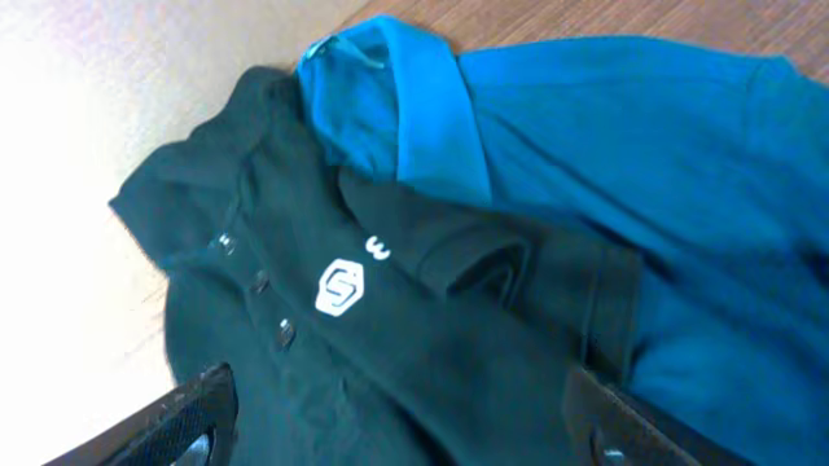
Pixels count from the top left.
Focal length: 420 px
the blue garment at [649, 140] relative to gripper: right 11.5 centimeters, up 2.8 centimeters and forward 13.1 centimeters
axial distance tip to the cloth at [350, 289]: 7.9 centimeters
left or right the cloth at [350, 289]: left
